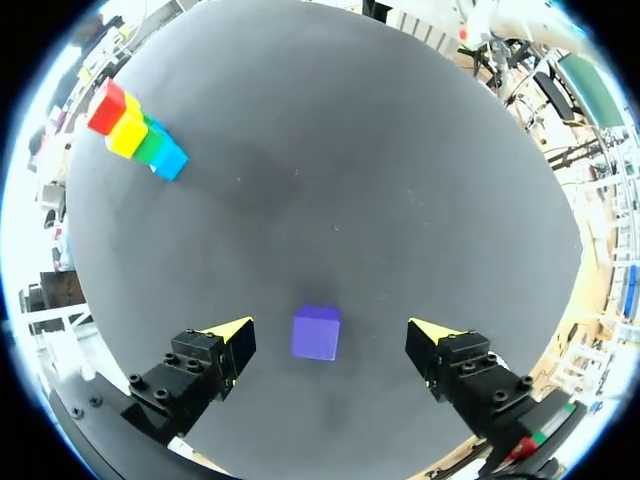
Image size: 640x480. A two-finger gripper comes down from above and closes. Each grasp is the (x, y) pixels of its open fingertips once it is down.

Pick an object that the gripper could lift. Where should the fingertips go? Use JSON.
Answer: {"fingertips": [[284, 324], [352, 330]]}

